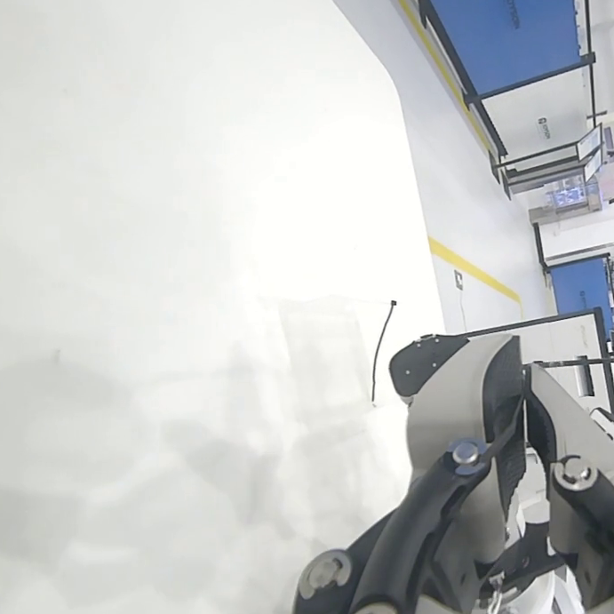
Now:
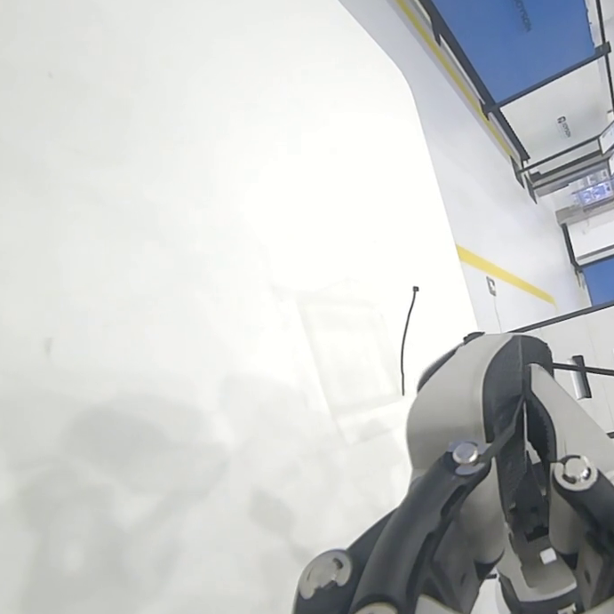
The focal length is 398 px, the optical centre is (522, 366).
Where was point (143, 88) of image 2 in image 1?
[148, 101]
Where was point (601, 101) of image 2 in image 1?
[582, 107]
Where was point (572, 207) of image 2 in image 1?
[545, 208]
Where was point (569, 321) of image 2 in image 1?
[536, 326]
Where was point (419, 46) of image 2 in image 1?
[405, 28]
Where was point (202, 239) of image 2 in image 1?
[196, 251]
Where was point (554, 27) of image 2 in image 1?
[543, 29]
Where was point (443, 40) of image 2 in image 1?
[430, 23]
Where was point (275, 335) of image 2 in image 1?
[259, 344]
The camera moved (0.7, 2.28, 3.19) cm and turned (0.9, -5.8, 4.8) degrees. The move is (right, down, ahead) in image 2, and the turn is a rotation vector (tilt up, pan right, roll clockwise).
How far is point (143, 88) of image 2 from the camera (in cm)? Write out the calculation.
Match in image 1: (148, 101)
Lens distortion: too large to triangulate
Estimated depth: about 21.7 cm
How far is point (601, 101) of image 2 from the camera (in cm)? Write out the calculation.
Match in image 1: (582, 107)
Lens distortion: small
Corrected for the turn = (582, 107) rotated by (-0.9, 5.8, -4.8) degrees = (601, 105)
Parallax in y = 105 - 101 = 4 px, too small to triangulate
Estimated depth: about 309.2 cm
